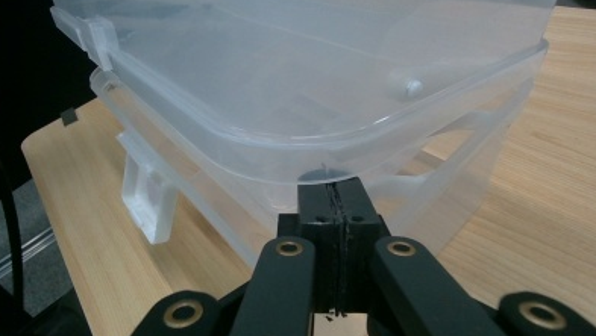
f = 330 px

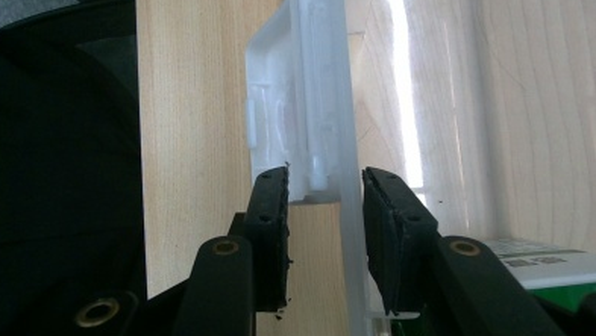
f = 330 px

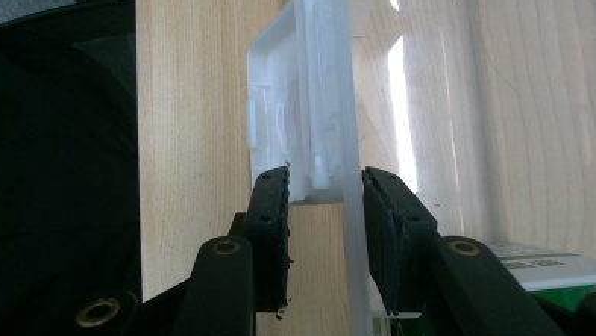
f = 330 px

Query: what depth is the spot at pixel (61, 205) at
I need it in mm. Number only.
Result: 217
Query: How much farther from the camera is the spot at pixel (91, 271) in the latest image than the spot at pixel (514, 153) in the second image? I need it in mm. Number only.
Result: 57
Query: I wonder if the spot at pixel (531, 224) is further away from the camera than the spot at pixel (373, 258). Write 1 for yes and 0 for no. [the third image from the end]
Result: 1
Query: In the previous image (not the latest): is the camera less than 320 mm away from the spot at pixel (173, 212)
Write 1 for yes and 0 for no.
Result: 1
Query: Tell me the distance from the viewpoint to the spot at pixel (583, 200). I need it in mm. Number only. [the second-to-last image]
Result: 164
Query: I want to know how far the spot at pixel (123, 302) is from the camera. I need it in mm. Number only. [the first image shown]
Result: 248
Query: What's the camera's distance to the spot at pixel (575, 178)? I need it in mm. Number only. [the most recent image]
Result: 168
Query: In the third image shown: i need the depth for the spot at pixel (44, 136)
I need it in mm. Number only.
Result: 215
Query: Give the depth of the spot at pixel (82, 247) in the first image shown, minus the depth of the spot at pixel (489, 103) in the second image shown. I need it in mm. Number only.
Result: 125
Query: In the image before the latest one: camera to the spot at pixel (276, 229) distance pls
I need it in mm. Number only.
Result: 77
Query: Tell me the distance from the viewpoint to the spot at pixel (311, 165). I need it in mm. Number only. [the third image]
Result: 73
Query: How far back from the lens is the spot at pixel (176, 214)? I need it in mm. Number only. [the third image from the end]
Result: 301
